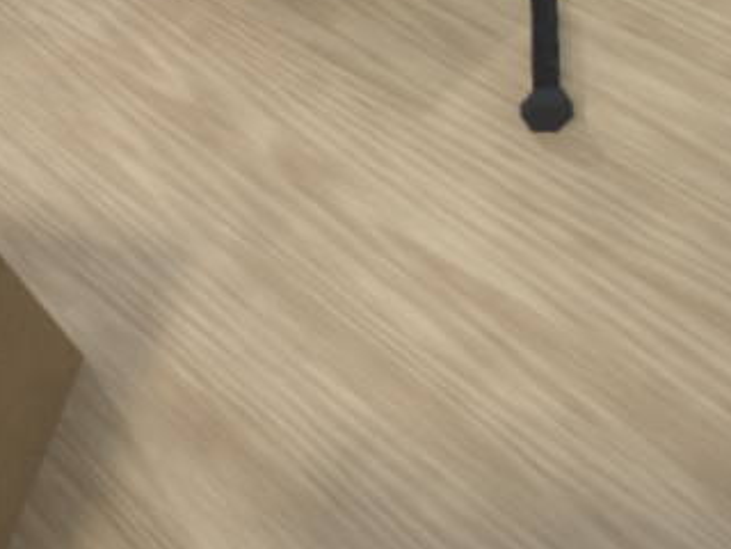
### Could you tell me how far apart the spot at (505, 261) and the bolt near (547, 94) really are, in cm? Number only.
4.8

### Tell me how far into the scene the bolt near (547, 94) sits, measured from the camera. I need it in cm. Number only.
23.2

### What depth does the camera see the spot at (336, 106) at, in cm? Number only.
25.3

